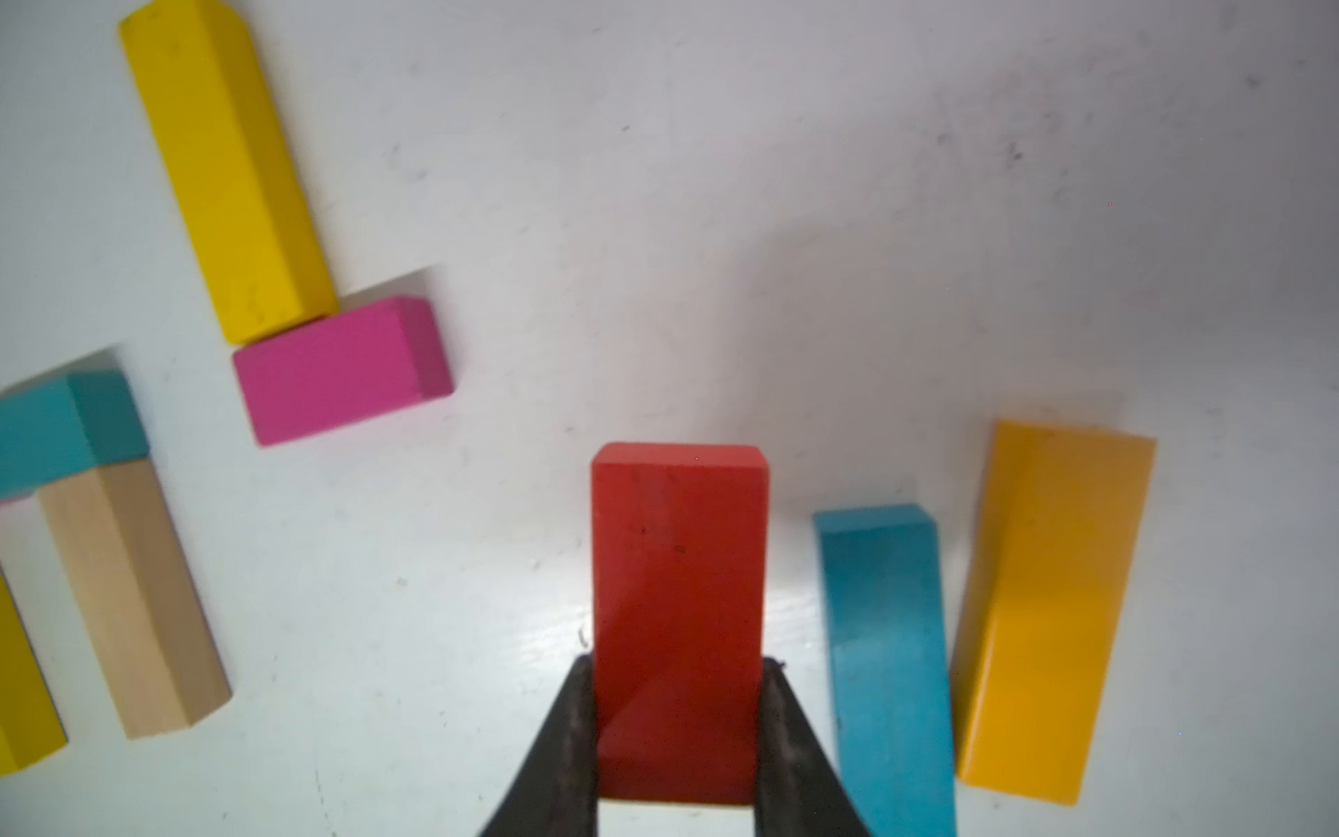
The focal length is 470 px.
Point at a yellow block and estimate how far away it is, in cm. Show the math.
Position in the image: (188, 42)
Endpoints: (172, 182), (283, 144)
Apparent size = sqrt((283 - 172)^2 + (182 - 144)^2) = 117 px
True size: about 3.4 cm
Depth = focal length * true size / apparent size = 470 * 3.4 / 117 = 13.7 cm
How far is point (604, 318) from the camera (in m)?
0.135
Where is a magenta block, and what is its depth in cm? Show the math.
Position in the image: (360, 364)
Endpoints: (244, 398), (439, 340)
Apparent size = sqrt((439 - 244)^2 + (398 - 340)^2) = 203 px
True size: about 6.1 cm
Depth = focal length * true size / apparent size = 470 * 6.1 / 203 = 14.1 cm
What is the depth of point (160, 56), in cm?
13.5
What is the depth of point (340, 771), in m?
0.169
